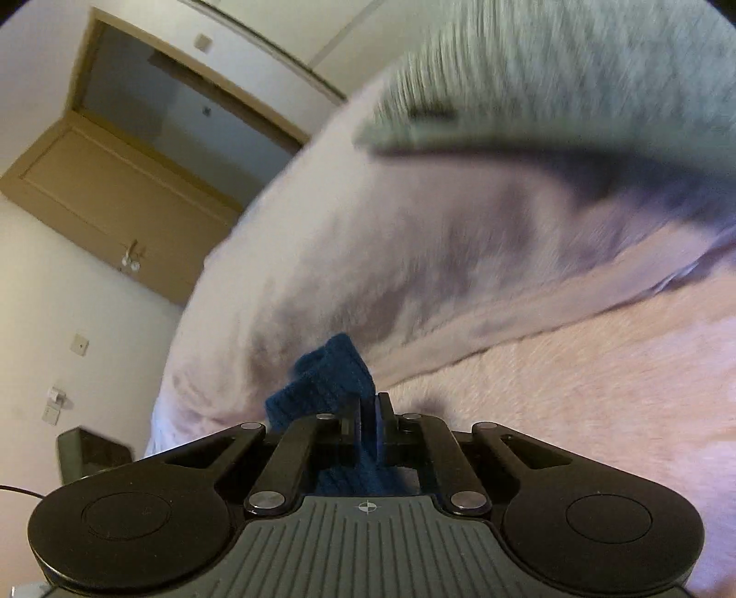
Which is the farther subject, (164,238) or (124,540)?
(164,238)

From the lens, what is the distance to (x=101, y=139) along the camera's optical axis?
1163 mm

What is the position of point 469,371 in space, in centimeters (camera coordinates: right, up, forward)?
(5.8, -3.0, 19.0)

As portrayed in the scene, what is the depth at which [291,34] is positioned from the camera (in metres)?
1.086

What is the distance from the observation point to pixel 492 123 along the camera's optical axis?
12.7cm

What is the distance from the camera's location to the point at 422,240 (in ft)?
0.581

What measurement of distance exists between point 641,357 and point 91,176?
1966 millimetres

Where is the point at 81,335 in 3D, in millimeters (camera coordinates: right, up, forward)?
(-1340, -71, 1173)

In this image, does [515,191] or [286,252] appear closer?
[515,191]

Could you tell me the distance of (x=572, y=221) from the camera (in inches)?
5.25

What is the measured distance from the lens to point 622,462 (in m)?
0.107

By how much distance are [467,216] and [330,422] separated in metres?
0.118

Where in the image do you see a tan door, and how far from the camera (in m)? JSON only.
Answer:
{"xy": [92, 183], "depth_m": 1.171}

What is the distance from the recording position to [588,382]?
133mm

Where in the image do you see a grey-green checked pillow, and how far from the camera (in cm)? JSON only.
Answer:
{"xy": [574, 60], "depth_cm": 7.8}

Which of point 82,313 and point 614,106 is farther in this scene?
point 82,313

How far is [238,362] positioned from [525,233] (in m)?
0.285

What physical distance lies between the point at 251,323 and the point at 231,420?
0.176 meters

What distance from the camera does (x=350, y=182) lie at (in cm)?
19.9
